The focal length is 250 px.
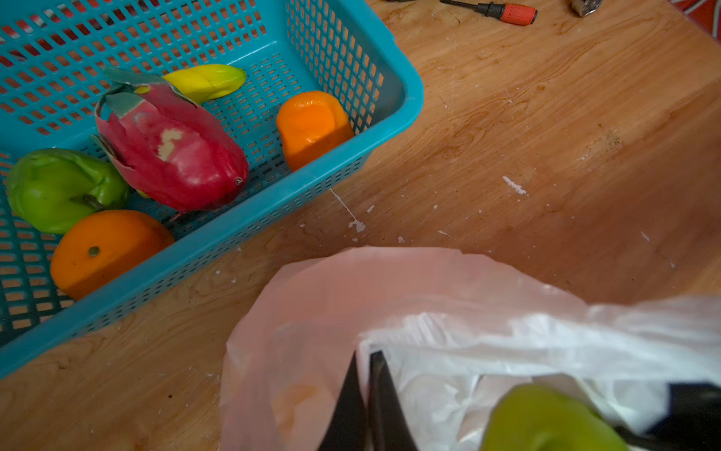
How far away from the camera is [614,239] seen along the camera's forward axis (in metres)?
0.262

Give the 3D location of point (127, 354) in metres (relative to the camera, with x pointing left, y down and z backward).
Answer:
(0.209, 0.112, -0.220)

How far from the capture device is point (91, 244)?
192 mm

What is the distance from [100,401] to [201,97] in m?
0.276

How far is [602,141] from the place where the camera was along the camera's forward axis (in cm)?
29.6

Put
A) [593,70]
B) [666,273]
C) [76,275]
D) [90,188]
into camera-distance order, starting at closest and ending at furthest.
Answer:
[76,275] → [90,188] → [666,273] → [593,70]

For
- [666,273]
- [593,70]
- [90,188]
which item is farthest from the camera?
[593,70]

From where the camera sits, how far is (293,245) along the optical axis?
25.1 centimetres

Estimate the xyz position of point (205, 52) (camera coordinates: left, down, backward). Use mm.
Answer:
(181, -174, -284)

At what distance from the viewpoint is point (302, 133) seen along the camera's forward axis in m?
0.222

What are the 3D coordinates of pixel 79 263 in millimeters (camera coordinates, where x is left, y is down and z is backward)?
(213, 32, -187)

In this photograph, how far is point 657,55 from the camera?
336 millimetres

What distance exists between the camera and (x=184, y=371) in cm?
21.8

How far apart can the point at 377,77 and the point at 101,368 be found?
32.8 cm

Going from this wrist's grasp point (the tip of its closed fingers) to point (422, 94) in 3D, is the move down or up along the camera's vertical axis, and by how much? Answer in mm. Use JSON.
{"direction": "up", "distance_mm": 131}

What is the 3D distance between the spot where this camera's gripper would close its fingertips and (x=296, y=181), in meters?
0.103

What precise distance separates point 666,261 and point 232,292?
0.433 meters

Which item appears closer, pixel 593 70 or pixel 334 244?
pixel 334 244

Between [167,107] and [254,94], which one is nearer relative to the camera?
[167,107]

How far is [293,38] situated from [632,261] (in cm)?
43.2

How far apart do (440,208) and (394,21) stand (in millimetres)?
249

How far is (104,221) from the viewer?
20.0 cm

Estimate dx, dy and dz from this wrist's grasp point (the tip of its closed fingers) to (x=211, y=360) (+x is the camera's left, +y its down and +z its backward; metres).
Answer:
(0.135, 0.066, -0.127)

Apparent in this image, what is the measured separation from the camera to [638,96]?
0.316m

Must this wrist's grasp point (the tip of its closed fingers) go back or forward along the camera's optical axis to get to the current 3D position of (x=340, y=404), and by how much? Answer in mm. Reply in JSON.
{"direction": "back", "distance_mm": 27}

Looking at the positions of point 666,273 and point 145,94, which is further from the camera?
point 666,273

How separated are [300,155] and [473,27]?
0.977 ft
